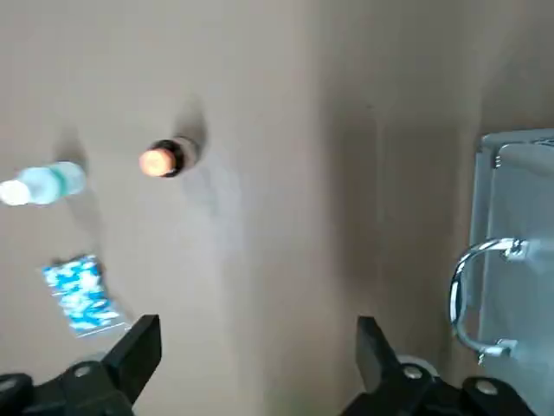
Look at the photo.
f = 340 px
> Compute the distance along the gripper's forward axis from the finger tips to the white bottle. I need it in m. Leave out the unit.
0.250
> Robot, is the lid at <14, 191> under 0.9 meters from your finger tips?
Yes.
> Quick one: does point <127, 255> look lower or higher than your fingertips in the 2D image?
Higher.
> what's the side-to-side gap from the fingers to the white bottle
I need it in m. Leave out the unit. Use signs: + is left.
0.283
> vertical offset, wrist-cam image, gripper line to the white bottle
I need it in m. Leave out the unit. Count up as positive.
0.051
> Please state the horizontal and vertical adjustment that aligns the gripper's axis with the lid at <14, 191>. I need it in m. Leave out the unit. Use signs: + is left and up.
(0.297, 0.047)
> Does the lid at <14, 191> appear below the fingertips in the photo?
No.
